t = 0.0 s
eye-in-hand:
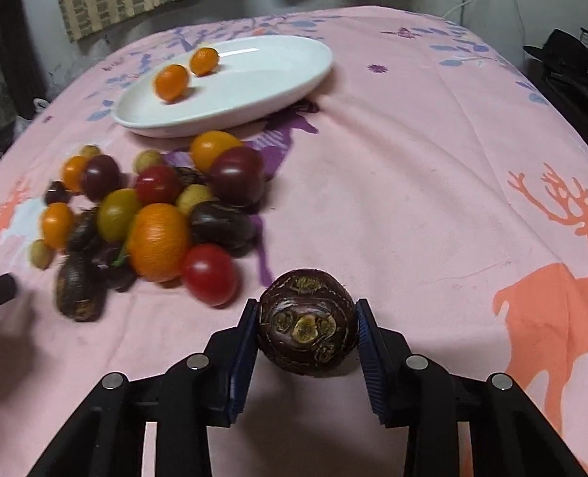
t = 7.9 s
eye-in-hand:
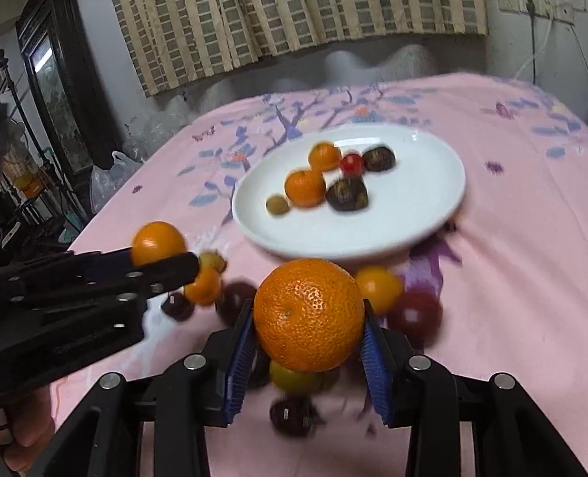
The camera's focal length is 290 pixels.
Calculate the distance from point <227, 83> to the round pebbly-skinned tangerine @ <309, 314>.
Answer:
roughly 1.254 m
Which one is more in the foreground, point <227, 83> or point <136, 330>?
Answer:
Point <136, 330> is in front.
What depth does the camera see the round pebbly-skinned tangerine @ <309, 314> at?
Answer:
Roughly 0.097 m from the viewpoint.
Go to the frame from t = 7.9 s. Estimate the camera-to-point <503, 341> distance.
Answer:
About 0.158 m.
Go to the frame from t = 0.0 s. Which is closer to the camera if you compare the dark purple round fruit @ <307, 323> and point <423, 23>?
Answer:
The dark purple round fruit @ <307, 323> is closer to the camera.
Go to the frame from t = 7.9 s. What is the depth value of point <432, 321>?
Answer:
Looks like 0.165 m.
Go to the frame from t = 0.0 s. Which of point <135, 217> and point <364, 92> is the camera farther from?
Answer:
Farther: point <364, 92>
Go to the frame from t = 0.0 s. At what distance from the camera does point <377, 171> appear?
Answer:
Maybe 0.194 m.
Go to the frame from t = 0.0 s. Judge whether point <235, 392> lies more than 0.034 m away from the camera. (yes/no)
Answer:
Yes.
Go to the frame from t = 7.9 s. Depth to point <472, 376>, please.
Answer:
Its depth is about 0.151 m.
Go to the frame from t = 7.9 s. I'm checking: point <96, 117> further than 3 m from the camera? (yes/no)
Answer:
No.
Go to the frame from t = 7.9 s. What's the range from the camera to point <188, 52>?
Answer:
It's 0.989 m away.
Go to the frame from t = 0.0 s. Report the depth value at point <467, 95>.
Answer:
Point <467, 95> sits about 0.250 m away.
